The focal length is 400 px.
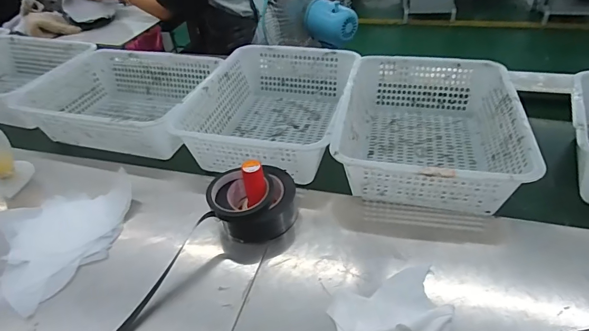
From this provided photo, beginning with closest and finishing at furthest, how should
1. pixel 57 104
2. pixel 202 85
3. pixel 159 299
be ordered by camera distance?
pixel 159 299 → pixel 202 85 → pixel 57 104

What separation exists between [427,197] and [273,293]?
284mm

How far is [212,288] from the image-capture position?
1.766 feet

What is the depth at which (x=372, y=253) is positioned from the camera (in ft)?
1.832

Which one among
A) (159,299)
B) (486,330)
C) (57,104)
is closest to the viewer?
(486,330)

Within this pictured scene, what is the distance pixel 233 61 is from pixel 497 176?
0.634m

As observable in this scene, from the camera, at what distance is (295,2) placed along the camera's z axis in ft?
3.831

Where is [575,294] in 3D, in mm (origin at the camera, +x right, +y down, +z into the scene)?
(355, 164, 499)

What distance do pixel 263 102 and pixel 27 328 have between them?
0.648m

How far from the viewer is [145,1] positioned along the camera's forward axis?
4.538 ft

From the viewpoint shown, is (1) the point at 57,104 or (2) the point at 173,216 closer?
(2) the point at 173,216

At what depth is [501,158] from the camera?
2.187ft

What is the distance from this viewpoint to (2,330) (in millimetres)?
519

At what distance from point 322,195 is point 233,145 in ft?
0.591

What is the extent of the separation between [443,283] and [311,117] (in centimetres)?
49.7

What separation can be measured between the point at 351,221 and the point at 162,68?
64.5 cm

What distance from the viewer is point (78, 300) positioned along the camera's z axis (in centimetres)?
54.8

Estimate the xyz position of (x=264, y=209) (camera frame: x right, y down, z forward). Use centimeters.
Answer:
(-4.6, 6.6, 59.6)

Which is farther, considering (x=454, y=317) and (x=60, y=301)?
(x=60, y=301)

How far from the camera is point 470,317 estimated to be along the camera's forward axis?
1.541ft

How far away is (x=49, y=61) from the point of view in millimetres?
1175

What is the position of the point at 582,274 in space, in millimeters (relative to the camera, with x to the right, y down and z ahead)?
(377, 143, 517)

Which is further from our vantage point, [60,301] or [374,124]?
[374,124]
